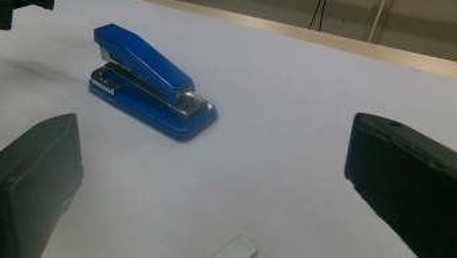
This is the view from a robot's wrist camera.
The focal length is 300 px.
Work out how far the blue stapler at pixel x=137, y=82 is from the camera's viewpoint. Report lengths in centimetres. 26.5 centimetres
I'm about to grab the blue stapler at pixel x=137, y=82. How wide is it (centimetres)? 5.6 centimetres
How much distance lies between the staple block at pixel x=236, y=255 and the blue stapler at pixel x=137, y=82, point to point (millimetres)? 164 millimetres
